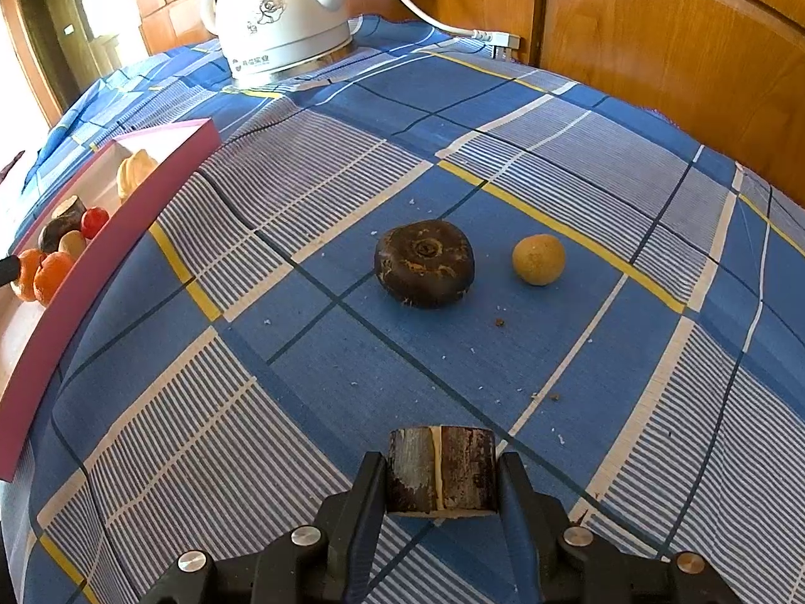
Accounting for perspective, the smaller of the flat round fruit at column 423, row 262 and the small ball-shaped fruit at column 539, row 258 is the small ball-shaped fruit.
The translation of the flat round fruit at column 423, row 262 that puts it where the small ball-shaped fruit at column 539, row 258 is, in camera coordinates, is 0.051 m right, 0.006 m up and 0.011 m forward.
